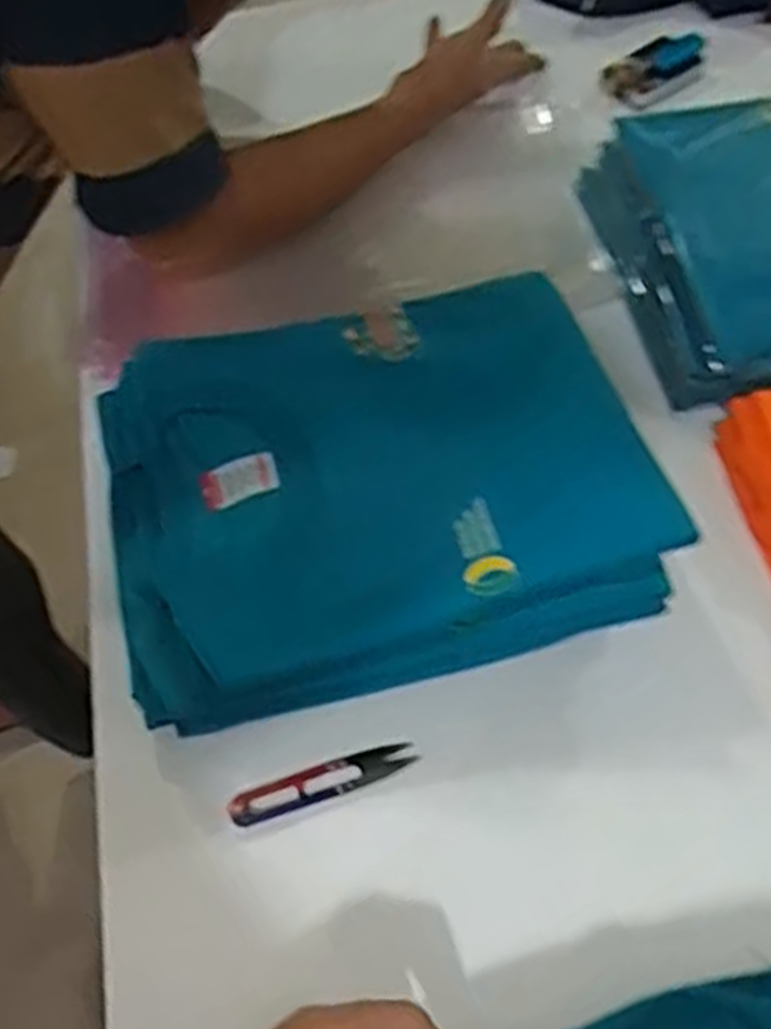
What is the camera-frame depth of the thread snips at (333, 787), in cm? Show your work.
Opposite edges: (228, 815), (417, 751)
True size across the line of sight ≈ 12.5 cm
Apparent size = √((417 − 228)² + (815 − 751)²) = 200 px
Focal length ≈ 1080 px
Distance from the camera = focal length × true size ÷ apparent size = 1080 × 12.5 ÷ 200 = 67.5 cm
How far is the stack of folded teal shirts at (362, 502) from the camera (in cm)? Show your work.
Opposite edges: (124, 645), (687, 509)
True size across the line of sight ≈ 39.7 cm
Apparent size = √((687 − 124)² + (645 − 509)²) = 579 px
Distance from the camera = focal length × true size ÷ apparent size = 1080 × 39.7 ÷ 579 = 74.1 cm
